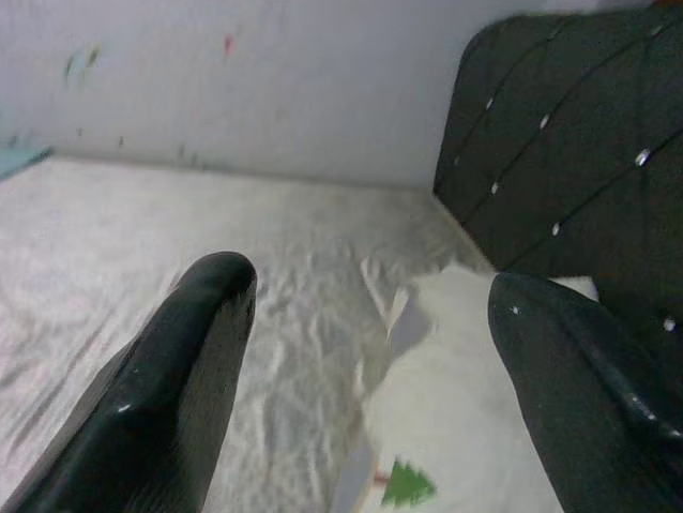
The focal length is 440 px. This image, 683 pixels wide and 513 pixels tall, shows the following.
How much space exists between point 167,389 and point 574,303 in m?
0.07

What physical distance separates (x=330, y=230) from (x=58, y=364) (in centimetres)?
67.1

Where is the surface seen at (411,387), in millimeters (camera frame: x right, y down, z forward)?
(78, 145, 489)

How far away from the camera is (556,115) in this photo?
2.818ft

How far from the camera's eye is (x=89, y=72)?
4.252ft

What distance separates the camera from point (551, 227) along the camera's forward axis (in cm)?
85.1

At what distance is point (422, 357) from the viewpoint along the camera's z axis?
527 millimetres

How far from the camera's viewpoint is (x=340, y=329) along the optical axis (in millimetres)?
788

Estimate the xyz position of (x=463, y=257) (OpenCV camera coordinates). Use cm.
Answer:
(30.3, 0.3, 109.4)

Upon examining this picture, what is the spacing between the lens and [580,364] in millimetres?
69

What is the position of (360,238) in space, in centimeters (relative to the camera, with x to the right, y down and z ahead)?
(4.9, -4.7, 112.2)

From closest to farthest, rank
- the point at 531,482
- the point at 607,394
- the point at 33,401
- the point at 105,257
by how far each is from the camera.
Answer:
the point at 607,394
the point at 531,482
the point at 33,401
the point at 105,257

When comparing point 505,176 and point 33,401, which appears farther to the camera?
point 505,176

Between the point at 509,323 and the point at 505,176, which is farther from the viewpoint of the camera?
the point at 505,176

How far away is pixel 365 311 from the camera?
0.84 metres

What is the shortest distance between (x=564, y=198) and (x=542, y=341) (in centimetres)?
84.2

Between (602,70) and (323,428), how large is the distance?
0.75 meters

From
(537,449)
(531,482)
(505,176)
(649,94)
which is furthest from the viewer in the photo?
(505,176)

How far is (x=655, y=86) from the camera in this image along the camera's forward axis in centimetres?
65.0

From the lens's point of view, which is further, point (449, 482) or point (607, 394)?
point (449, 482)

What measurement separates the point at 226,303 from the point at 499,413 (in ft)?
1.36

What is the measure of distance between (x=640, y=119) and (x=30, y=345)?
3.212ft

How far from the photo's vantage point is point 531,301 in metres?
0.09
